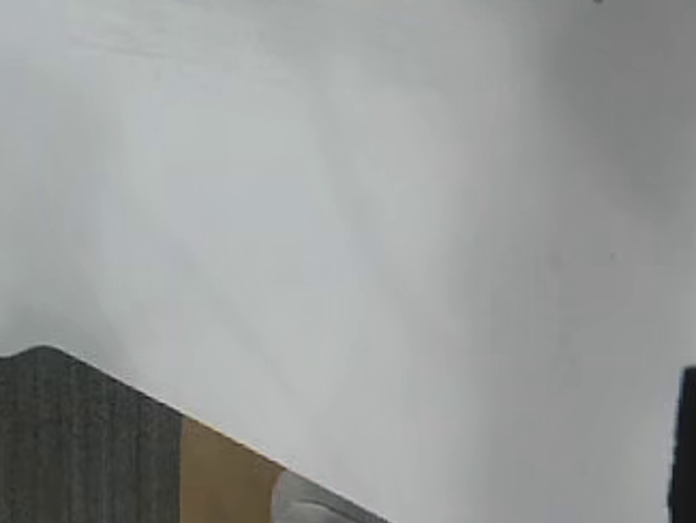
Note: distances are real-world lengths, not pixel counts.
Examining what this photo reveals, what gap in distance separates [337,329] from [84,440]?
4.851 ft

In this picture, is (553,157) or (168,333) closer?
(553,157)

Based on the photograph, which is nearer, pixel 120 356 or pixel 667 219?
pixel 667 219

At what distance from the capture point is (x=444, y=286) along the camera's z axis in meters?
0.384

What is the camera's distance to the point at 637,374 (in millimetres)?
349

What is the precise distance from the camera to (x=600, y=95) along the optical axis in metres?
0.338

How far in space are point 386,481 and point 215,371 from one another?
88 mm

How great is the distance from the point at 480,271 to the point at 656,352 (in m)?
0.063

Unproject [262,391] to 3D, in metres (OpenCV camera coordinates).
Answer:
(-0.034, 0.052, 0.443)

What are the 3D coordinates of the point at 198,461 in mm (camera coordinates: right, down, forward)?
(-216, 287, 1603)

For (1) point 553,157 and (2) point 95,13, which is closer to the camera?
(1) point 553,157

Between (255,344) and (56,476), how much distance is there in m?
1.535

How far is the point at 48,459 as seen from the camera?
187.6 cm

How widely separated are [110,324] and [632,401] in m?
0.240

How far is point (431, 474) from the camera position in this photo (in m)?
0.400

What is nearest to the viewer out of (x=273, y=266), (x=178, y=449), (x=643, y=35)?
(x=643, y=35)

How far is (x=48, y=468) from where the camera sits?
74.07 inches

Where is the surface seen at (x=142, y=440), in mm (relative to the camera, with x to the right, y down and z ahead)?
(-319, 276, 1722)

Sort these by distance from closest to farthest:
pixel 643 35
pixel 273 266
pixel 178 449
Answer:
pixel 643 35 < pixel 273 266 < pixel 178 449

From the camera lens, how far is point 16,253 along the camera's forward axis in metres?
0.524

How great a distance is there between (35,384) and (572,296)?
162.3 centimetres

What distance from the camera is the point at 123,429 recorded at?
174.0 centimetres

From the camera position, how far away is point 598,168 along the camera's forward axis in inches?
13.49
